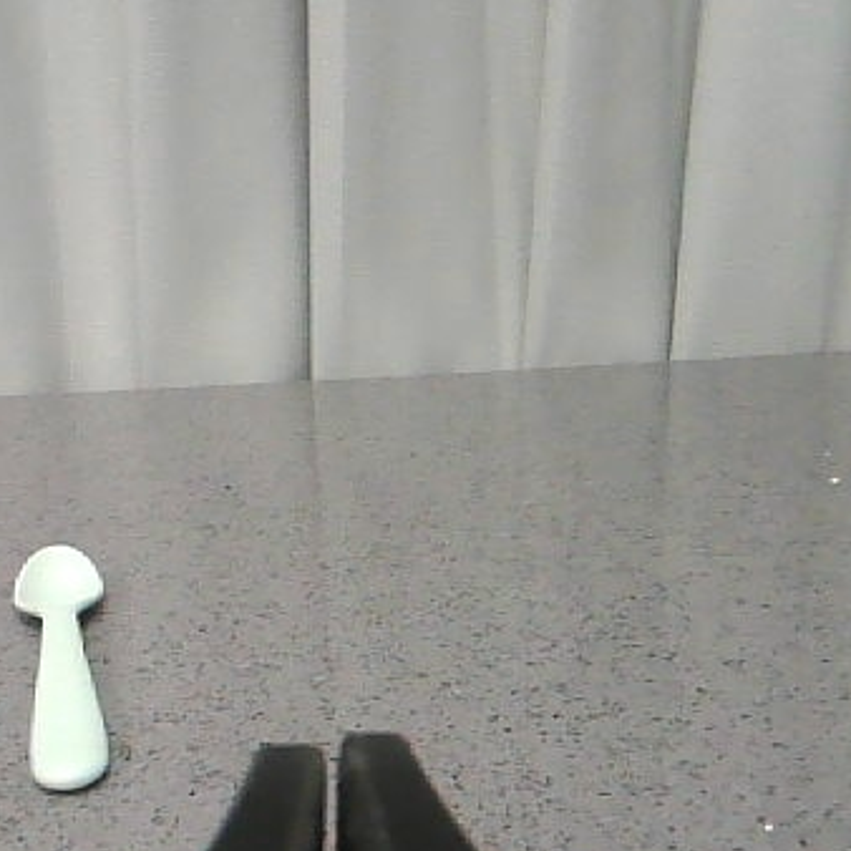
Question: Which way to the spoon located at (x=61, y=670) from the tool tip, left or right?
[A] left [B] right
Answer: [A] left

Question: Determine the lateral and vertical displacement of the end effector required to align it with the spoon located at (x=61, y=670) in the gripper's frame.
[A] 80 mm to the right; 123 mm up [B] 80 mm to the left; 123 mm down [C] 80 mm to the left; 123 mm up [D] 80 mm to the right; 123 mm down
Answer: [B] 80 mm to the left; 123 mm down

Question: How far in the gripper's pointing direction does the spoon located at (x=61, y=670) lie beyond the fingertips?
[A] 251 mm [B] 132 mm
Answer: [A] 251 mm

